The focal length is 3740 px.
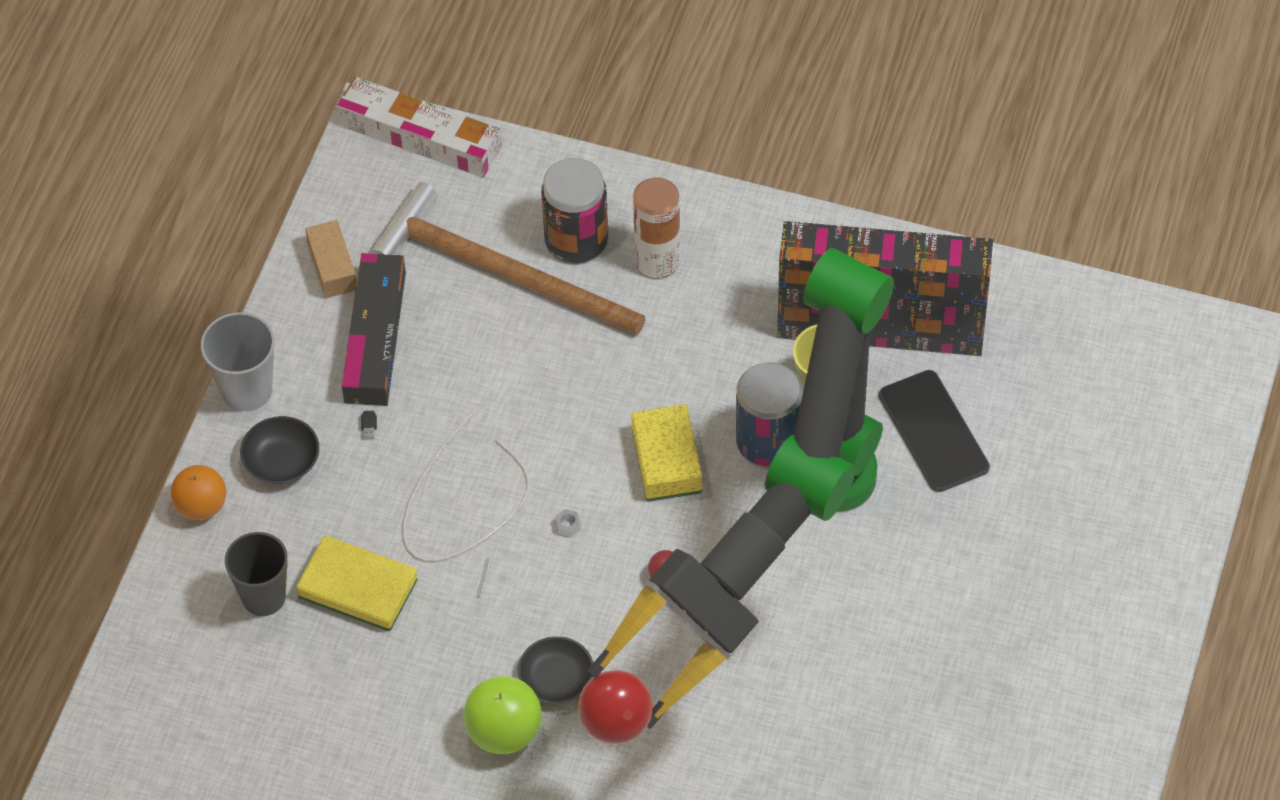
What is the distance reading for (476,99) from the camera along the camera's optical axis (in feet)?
17.848

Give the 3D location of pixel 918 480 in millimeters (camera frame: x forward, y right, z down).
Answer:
(4191, 312, 90)

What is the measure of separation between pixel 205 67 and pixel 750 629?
1934 millimetres

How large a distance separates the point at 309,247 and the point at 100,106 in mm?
1179

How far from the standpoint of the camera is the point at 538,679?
13.317 feet

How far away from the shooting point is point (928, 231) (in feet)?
14.353

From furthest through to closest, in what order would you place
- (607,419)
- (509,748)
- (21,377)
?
(21,377)
(607,419)
(509,748)

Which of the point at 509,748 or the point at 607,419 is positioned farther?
the point at 607,419

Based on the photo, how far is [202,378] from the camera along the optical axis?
518.7 centimetres

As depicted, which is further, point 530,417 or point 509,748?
point 530,417

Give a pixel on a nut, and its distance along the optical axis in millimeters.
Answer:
(568, 529), 4149 millimeters

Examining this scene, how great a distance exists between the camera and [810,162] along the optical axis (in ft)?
17.613

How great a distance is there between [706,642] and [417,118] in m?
0.878

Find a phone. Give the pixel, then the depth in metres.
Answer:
(934, 430), 4.217 metres

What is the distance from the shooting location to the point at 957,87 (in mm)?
5436

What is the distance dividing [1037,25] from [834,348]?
175.9 centimetres

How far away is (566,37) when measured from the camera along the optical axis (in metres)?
5.499

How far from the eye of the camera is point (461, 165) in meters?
4.426

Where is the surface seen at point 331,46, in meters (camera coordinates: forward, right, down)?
(5.497, -0.454, -0.520)
